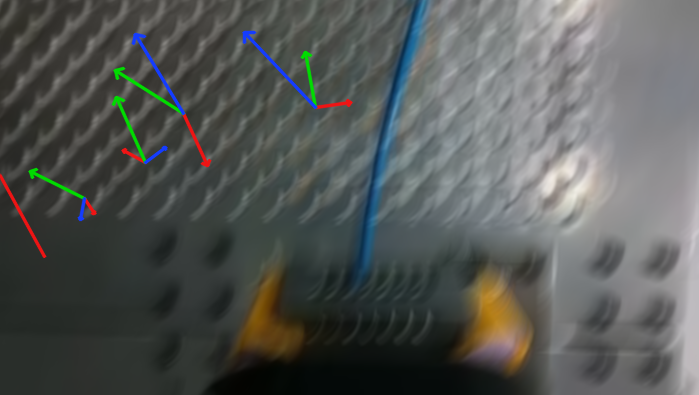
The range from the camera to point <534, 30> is 28.8cm.
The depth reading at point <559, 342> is 30.4cm.
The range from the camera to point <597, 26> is 28.6cm.
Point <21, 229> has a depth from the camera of 31.8cm.
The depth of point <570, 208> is 29.7cm.
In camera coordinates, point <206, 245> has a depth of 31.2cm.
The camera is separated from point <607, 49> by 28.7cm.
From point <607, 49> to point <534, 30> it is 3.8cm.
